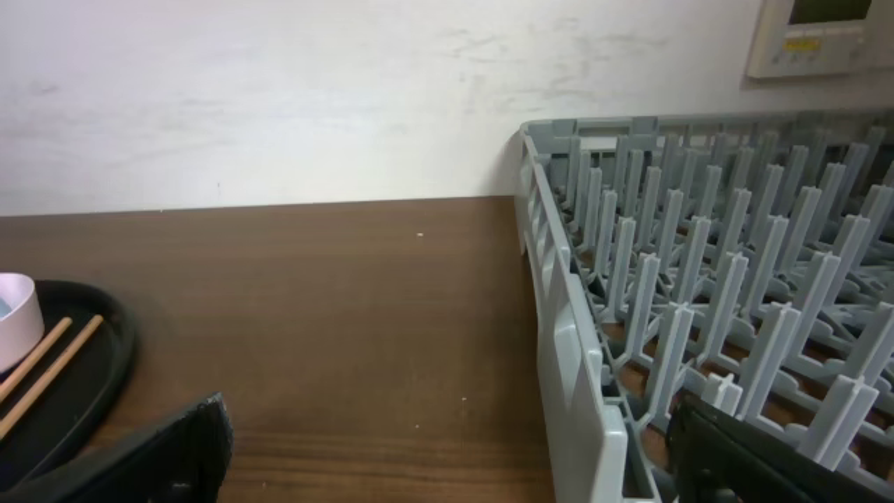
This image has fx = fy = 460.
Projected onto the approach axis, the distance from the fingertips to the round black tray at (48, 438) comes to 14.6 cm.
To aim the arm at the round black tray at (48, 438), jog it 26.3 cm to the left and 16.7 cm down.
